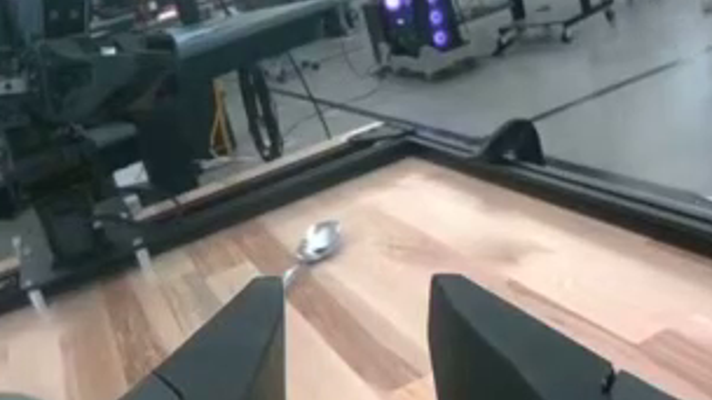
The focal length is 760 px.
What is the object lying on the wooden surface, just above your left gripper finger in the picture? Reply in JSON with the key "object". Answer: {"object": "metal spoon"}
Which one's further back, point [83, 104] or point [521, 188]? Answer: point [521, 188]
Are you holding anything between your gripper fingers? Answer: No, they're open and empty.
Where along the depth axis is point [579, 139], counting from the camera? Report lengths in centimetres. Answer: 325
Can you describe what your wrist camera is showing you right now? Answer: I'm looking across a wooden work surface edged with a black frame, with a metal utensil lying on it and my two dark gripper fingers at the bottom of the view. Dark robotic equipment stands at the left edge of the surface. Beyond it is a grey floor with some equipment, including something with glowing purple lights.
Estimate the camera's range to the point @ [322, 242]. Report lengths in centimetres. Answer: 66
